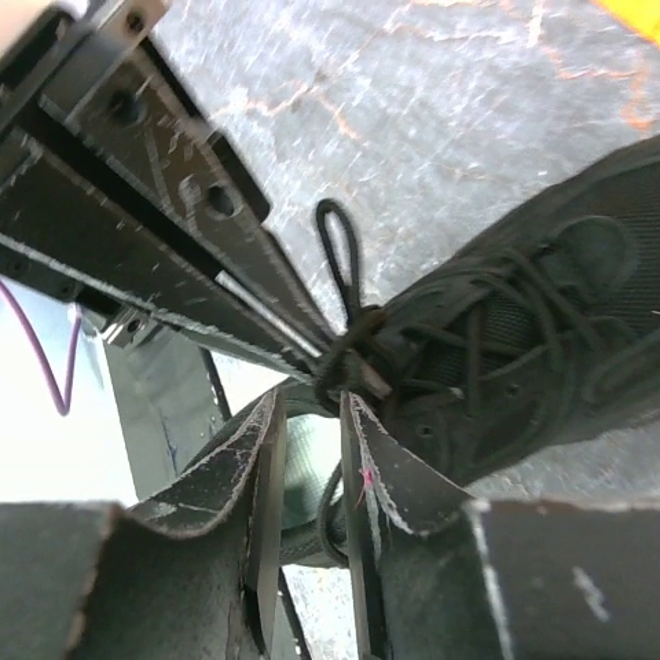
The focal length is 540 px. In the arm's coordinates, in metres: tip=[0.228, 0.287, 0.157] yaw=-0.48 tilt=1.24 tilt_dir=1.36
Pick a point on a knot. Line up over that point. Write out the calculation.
Knot: at (349, 360)
Going straight down, the gripper lands at: (501, 439)
Offset right in the picture ≈ 0.001 m
Offset up in the picture ≈ 0.015 m
Picture right, in the arm's axes = (cos(yaw), sin(yaw)) = (cos(-0.48), sin(-0.48)) = (0.887, -0.462)
Picture up, in the arm's axes = (-sin(yaw), cos(yaw)) = (0.462, 0.887)
Move = offset right * picture right + offset up * picture up = 0.001 * (0.887, -0.462) + 0.015 * (0.462, 0.887) = (0.008, 0.013) m
Target = tip + move = (0.228, 0.287) + (0.008, 0.013) = (0.236, 0.300) m
Distance to move = sqrt(0.008^2 + 0.013^2) = 0.015 m
Lined up to begin with (within 0.02 m)? 0.015 < 0.02, so yes
